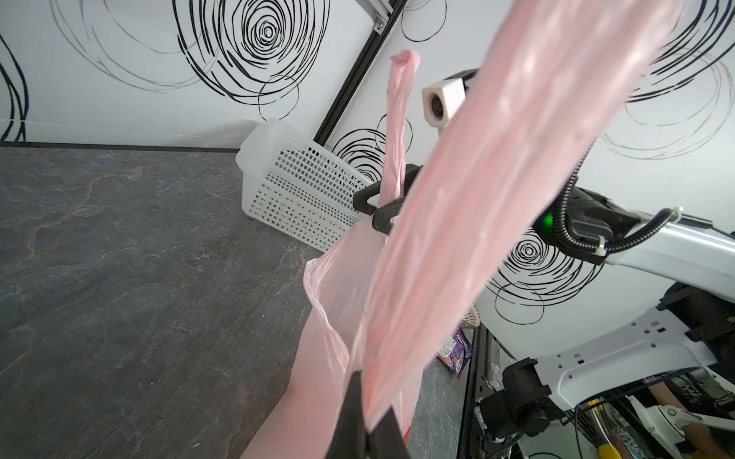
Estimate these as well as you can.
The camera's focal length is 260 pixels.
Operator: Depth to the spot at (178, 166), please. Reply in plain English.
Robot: Somewhere near 46.2 cm.
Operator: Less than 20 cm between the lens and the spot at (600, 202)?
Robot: No
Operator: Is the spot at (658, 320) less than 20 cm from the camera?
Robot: No
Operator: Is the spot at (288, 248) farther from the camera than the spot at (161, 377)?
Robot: Yes
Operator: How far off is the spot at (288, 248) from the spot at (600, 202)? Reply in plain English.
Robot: Roughly 46.7 cm in a straight line.
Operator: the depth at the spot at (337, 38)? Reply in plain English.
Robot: The depth is 63.8 cm.
